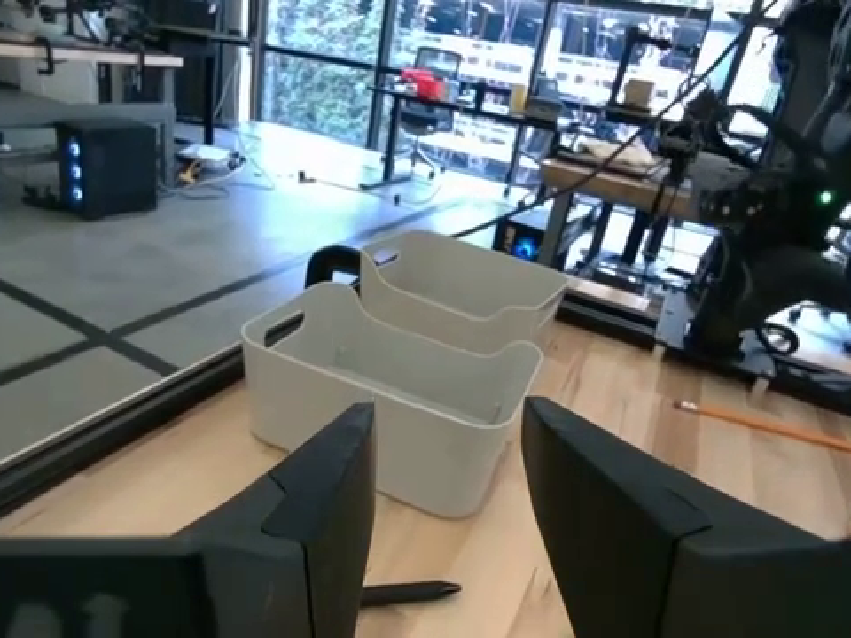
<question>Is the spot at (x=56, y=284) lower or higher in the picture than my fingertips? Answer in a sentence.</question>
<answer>In the picture, the spot at (x=56, y=284) appears higher than the fingertips.</answer>
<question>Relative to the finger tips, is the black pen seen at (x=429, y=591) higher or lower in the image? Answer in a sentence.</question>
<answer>The black pen seen at (x=429, y=591) is lower in the image.</answer>
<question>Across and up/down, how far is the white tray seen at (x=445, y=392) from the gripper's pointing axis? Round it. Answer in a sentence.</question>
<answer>Move the gripper 1 inch to the right and 7 inches down.</answer>
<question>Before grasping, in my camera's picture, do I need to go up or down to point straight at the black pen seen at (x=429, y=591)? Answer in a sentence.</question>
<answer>To point right at the black pen seen at (x=429, y=591), the image-frame shift for the gripper is down.</answer>
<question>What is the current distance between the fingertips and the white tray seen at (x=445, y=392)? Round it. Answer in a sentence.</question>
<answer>The white tray seen at (x=445, y=392) is located 15 inches from the end effector's fingertips.</answer>
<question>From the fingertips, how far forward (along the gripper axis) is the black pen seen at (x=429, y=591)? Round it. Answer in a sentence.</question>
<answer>The along-axis distance from the fingertips to the black pen seen at (x=429, y=591) works out to 6 inches.</answer>
